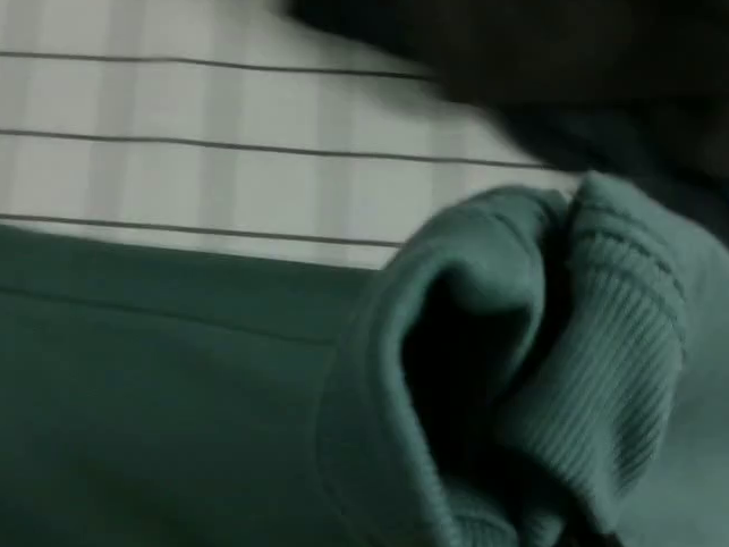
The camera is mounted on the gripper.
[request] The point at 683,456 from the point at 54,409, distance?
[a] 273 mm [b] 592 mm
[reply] a
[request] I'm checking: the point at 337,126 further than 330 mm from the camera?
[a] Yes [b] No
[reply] a
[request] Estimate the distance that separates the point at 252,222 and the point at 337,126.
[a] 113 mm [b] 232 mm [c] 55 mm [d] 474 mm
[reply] c
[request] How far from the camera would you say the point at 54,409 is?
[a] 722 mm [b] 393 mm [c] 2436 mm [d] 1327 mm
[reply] b
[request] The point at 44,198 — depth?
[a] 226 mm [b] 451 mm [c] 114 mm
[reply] b
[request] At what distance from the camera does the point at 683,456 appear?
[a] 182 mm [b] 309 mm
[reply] a
